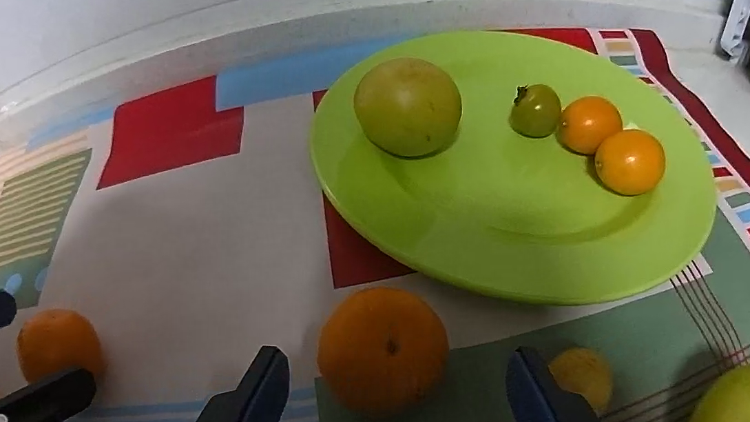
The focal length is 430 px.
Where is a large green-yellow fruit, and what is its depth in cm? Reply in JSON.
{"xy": [408, 105], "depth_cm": 18.5}
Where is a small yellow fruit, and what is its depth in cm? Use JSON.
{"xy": [585, 373], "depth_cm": 12.2}
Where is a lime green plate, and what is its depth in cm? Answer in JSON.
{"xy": [529, 238], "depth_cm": 17.6}
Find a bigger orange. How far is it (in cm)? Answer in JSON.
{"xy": [383, 350], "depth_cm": 12.0}
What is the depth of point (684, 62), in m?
0.307
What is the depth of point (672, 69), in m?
0.295
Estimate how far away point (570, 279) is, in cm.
15.1
